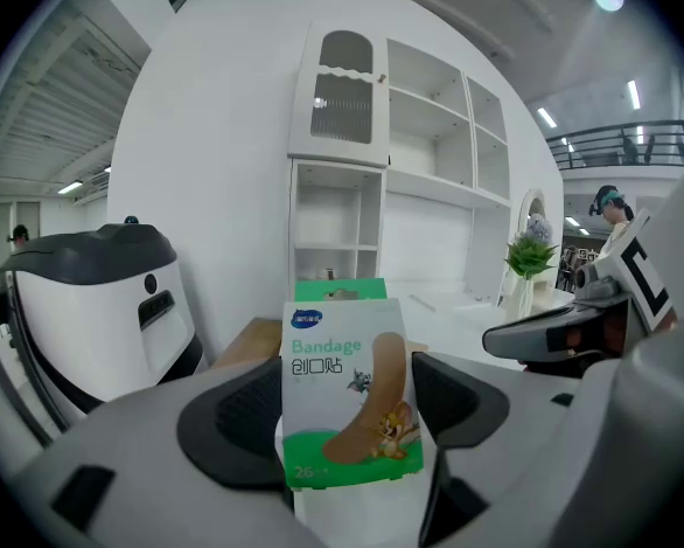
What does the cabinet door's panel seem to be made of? It seems to be made of ribbed glass.
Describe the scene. A gripper holds a green and white box of bandages with cartoon characters on it, in a bright indoor space. Behind it are a white wall and a mostly empty white cabinet with open shelves, with a white and black machine on the left. On the right are a vase of flowers, another piece of robotic or gripper equipment and a person wearing something on their head.
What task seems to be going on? A gripper seems to be picking up or holding a small box.
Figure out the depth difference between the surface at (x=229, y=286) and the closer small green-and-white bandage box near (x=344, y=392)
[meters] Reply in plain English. I'd say 0.625 meters.
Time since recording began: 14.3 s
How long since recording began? 14.3 s
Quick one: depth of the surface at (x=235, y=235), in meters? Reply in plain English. 0.661 meters or so.
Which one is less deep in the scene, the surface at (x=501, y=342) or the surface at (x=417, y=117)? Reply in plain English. Going with the surface at (x=501, y=342).
